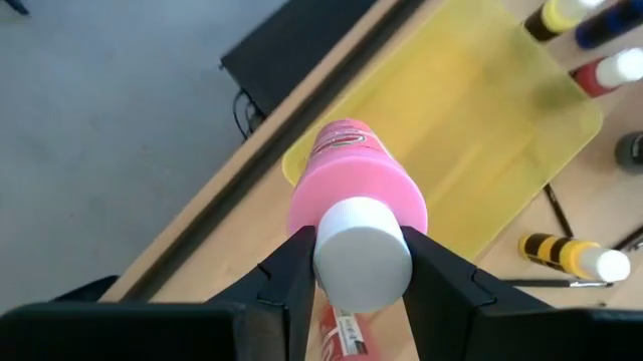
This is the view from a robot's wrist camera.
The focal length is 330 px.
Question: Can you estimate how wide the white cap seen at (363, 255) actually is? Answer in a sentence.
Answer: My estimate is 2.5 cm.

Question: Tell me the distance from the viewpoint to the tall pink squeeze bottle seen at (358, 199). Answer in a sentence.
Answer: That's 9.9 cm.

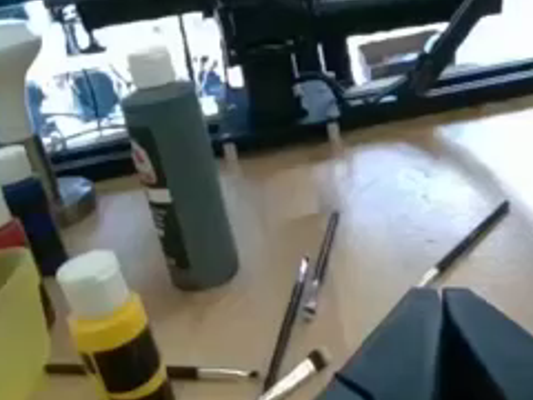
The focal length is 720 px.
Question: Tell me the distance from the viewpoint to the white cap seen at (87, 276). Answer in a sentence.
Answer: That's 31.6 cm.

